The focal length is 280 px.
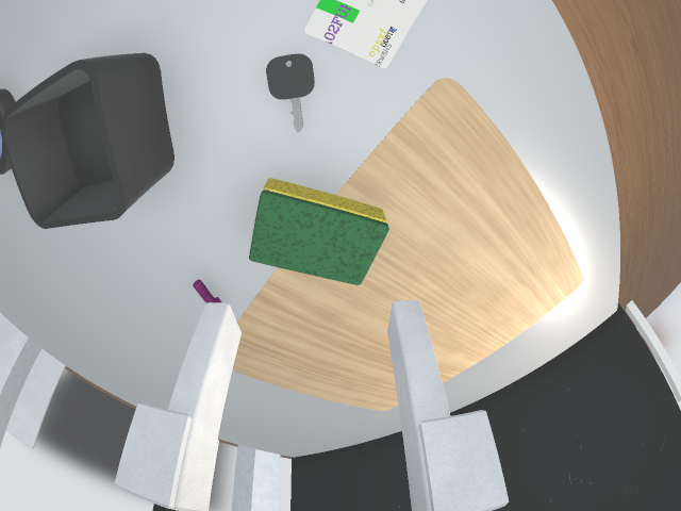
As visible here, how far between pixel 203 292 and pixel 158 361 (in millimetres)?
226

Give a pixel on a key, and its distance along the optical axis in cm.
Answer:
(291, 82), 13.9 cm

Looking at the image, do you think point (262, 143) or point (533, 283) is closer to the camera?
point (262, 143)

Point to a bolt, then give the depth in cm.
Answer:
(204, 292), 23.2 cm

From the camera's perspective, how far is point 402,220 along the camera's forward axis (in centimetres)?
20.5

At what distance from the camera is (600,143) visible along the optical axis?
15.6 cm

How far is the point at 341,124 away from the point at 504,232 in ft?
0.547

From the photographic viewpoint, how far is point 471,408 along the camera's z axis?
1.559ft

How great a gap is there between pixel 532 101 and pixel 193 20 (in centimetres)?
23.2

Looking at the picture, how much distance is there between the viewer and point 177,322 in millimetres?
275

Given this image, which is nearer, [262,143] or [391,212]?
[262,143]

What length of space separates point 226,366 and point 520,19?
264mm

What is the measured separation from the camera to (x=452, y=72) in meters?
0.138

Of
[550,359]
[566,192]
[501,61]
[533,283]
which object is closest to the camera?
[501,61]

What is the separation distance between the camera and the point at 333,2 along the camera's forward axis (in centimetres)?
11.1

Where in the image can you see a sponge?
(316, 232)

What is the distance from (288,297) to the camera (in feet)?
0.826

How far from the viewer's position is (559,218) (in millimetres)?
207

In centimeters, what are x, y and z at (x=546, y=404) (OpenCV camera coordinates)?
(38.1, 27.5, 36.1)

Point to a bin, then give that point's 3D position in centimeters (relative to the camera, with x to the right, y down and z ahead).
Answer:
(78,143), at (-21.2, -9.1, 13.9)

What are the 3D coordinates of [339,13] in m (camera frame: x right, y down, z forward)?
(0.000, -0.137, 0.115)
